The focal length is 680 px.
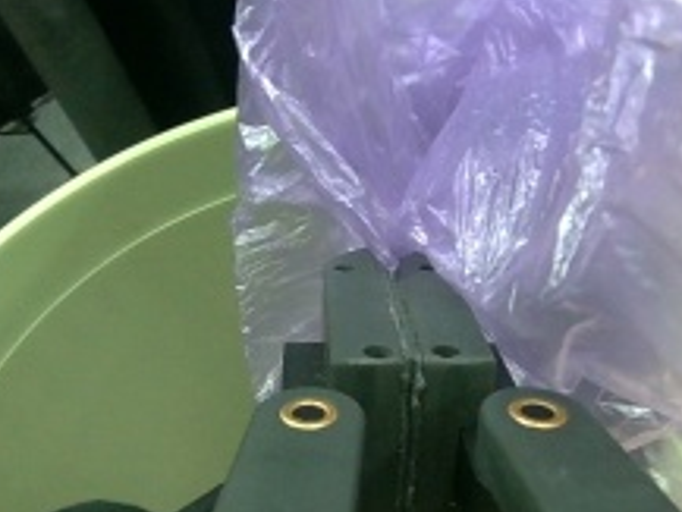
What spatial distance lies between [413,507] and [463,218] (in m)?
0.058

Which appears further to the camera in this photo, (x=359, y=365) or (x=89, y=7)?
(x=89, y=7)

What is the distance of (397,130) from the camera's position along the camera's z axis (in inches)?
5.54

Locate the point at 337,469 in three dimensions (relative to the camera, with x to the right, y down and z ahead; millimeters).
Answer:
(0, 21, 65)

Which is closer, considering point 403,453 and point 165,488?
point 403,453

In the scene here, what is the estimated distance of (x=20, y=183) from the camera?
2.140 metres

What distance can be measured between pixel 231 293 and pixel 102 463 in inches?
3.19

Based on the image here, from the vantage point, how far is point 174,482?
27.4cm

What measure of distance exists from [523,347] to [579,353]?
0.011m

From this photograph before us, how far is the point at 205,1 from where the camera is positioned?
4.461 ft

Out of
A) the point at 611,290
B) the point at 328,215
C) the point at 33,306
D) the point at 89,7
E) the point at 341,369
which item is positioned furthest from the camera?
the point at 89,7

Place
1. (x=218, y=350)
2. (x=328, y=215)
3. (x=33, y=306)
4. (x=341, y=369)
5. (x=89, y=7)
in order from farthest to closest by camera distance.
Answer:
(x=89, y=7)
(x=218, y=350)
(x=33, y=306)
(x=328, y=215)
(x=341, y=369)

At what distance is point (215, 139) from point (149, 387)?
99mm

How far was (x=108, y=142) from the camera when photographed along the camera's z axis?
1523 mm

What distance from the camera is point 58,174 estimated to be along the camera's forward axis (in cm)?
212.5

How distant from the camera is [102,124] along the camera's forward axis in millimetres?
1495

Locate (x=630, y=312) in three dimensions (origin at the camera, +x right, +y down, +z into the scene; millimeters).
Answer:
(52, 10, 123)

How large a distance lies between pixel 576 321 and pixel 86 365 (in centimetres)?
18.5

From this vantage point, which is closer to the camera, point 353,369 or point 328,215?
point 353,369

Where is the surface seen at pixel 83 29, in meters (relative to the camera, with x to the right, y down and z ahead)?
(-0.518, -0.453, 1.385)

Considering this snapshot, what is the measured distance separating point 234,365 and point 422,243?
17.4cm

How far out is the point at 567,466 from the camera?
2.61 inches

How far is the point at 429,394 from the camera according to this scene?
0.280ft
